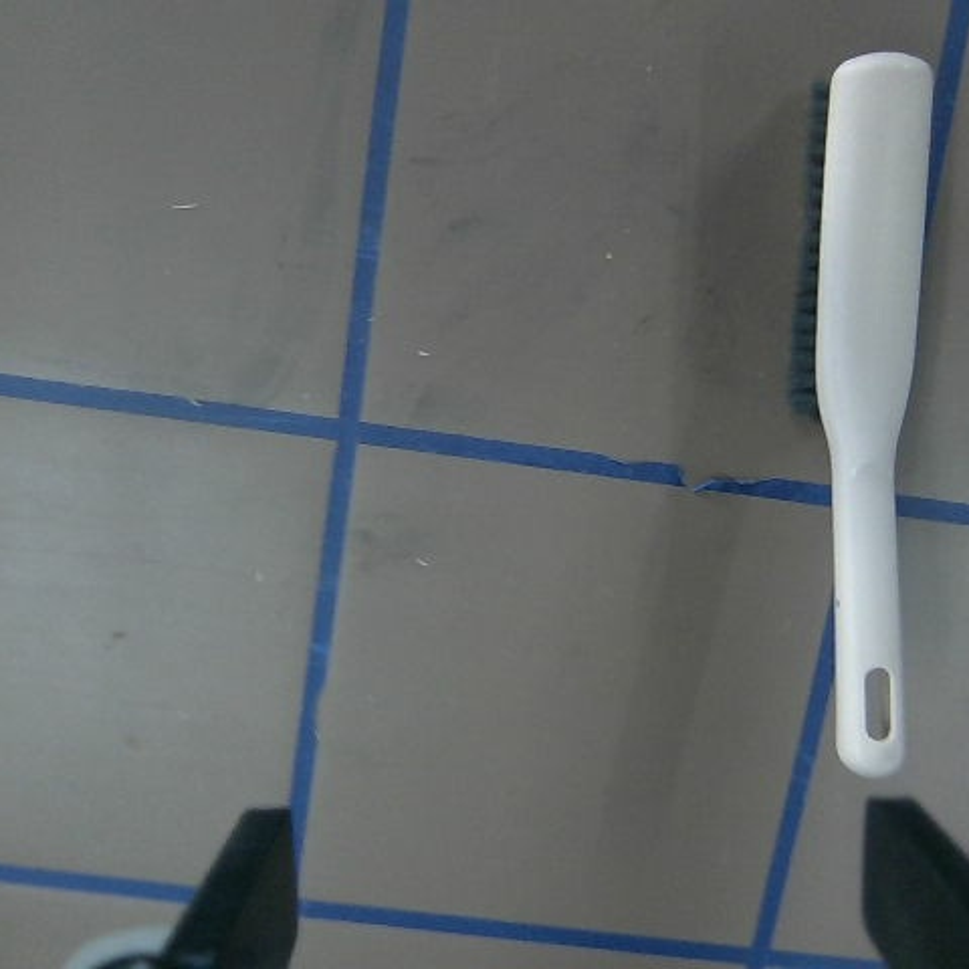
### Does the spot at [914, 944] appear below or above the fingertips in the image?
In the image, the spot at [914, 944] is below the fingertips.

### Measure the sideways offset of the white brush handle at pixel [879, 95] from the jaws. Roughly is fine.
Roughly 13 centimetres to the right.

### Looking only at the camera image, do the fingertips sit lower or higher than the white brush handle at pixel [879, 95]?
The fingertips are lower in the camera image.

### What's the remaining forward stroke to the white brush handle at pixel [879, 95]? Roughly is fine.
Roughly 23 centimetres.

